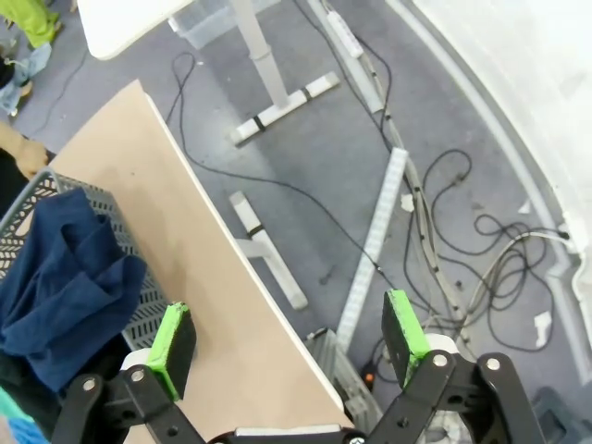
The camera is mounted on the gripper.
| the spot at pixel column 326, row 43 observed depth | 1.32 m |
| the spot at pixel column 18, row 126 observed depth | 1.56 m |
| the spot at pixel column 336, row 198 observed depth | 1.29 m |
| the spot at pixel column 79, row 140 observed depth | 0.46 m |
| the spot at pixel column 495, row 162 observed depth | 1.20 m |
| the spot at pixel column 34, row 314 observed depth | 0.24 m |
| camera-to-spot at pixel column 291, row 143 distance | 1.32 m |
